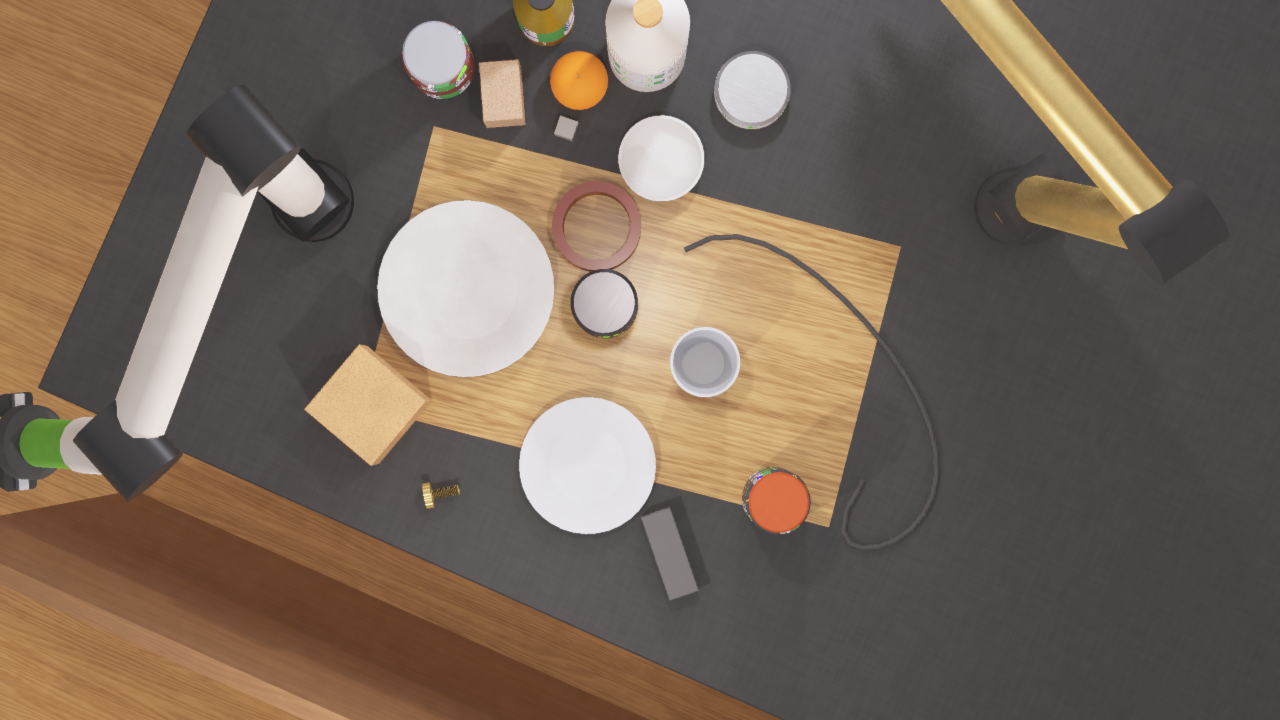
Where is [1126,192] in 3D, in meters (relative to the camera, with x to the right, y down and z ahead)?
(0.429, -0.148, 2.189)

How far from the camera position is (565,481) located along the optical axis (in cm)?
280.5

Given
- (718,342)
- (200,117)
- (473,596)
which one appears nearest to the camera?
(200,117)

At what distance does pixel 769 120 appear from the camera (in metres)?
2.782

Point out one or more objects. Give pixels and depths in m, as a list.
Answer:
- plate [587,465]: 2.805 m
- bottle [647,41]: 2.547 m

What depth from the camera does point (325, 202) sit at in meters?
2.687

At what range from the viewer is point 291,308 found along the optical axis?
281.2 centimetres

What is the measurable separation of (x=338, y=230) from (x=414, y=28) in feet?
0.826

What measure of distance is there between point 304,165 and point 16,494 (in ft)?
4.674

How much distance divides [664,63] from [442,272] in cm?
38.7

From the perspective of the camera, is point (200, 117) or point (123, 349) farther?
point (123, 349)

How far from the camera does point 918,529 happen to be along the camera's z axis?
9.215 ft

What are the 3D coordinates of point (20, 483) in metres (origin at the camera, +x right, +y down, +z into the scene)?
(-0.607, 0.121, 2.432)

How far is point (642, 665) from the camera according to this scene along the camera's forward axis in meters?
3.732

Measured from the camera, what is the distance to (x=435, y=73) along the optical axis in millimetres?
2694

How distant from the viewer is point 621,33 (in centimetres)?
255.9

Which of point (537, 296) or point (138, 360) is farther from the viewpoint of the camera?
point (537, 296)

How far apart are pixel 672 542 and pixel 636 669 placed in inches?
38.87
